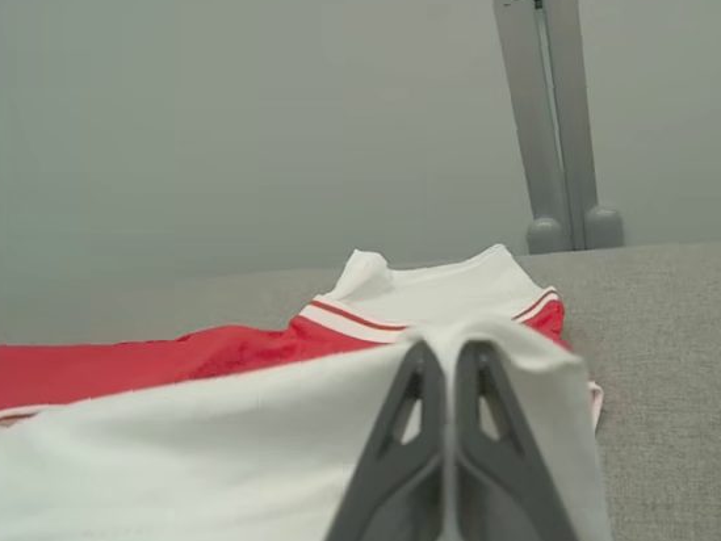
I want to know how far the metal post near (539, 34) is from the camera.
58.6cm
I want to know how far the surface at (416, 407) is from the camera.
8.9cm
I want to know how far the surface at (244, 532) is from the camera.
11.8cm
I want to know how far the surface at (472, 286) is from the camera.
37.4cm
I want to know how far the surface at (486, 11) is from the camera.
58.8cm
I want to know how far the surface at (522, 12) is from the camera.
58.0cm
